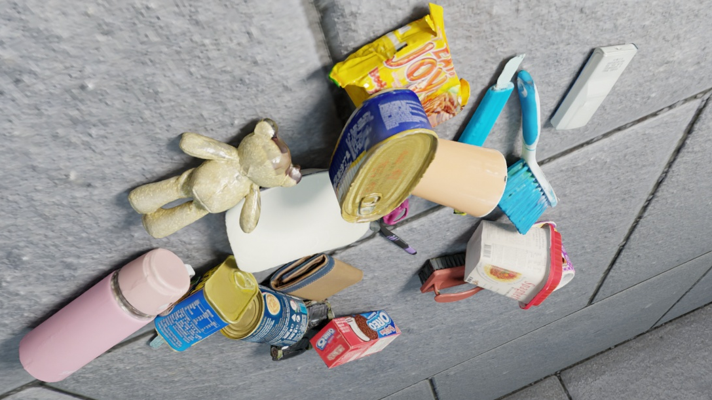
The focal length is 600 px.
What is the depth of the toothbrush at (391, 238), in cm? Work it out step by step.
Edges: (373, 221), (413, 254)
Physical size across the view: about 7.2 cm
Size in the image = sqrt((413 - 373)^2 + (254 - 221)^2) = 52 px
Distance = focal length * physical size / size in the image = 600 * 7.2 / 52 = 83.1 cm
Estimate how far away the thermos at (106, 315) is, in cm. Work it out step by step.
Edges: (23, 368), (183, 262)
Physical size across the view: about 21.0 cm
Size in the image = sqrt((183 - 23)^2 + (368 - 262)^2) = 192 px
Distance = focal length * physical size / size in the image = 600 * 21.0 / 192 = 65.6 cm
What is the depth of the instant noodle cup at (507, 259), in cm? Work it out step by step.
Edges: (464, 263), (563, 263)
Physical size across the view: about 15.2 cm
Size in the image = 563 - 464 = 99 px
Distance = focal length * physical size / size in the image = 600 * 15.2 / 99 = 92.1 cm
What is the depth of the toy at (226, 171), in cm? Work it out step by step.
Edges: (128, 199), (300, 171)
Physical size across the view: about 15.8 cm
Size in the image = sqrt((300 - 128)^2 + (199 - 171)^2) = 174 px
Distance = focal length * physical size / size in the image = 600 * 15.8 / 174 = 54.5 cm
